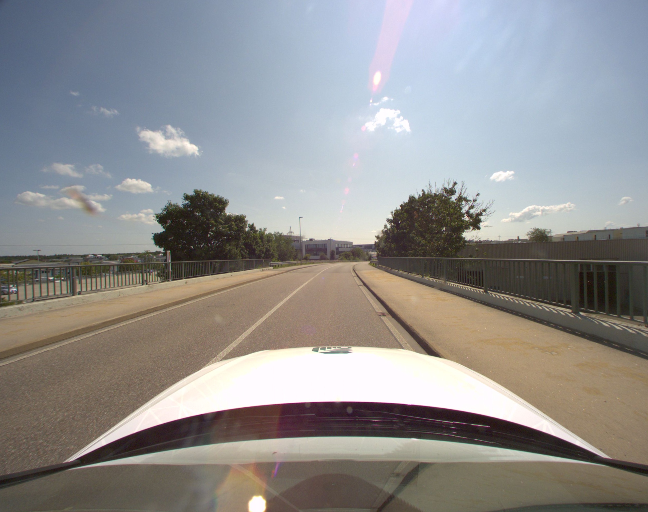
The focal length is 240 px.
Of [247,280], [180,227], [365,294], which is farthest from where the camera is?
[180,227]

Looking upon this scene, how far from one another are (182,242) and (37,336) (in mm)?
24664

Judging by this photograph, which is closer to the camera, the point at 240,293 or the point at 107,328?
the point at 107,328

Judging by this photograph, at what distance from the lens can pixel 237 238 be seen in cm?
2619

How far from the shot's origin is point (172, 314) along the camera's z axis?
6.41 metres

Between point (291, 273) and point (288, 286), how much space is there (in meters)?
9.71

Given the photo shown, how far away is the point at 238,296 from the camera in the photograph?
900 cm

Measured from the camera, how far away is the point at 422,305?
637 cm

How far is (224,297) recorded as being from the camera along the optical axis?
8.88 metres

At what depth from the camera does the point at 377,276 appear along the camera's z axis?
15.9m

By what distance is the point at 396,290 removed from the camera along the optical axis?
367 inches

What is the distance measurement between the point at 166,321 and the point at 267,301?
118 inches

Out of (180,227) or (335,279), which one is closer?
(335,279)

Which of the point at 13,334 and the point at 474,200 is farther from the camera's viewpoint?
the point at 474,200

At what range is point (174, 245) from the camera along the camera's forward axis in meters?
22.7

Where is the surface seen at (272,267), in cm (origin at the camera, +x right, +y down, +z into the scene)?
(-636, 140, 2737)

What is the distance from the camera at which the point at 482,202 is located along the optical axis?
1792cm

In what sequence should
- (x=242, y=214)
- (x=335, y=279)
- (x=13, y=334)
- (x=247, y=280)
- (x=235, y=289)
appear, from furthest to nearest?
1. (x=242, y=214)
2. (x=335, y=279)
3. (x=247, y=280)
4. (x=235, y=289)
5. (x=13, y=334)

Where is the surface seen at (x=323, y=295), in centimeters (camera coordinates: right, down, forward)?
(-21, 157, 952)

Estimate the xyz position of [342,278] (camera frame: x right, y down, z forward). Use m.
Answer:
(0.95, 1.60, 16.60)

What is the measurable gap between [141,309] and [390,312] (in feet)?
21.6

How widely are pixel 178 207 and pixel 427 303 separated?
79.0ft

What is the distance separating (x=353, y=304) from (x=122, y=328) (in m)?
5.72
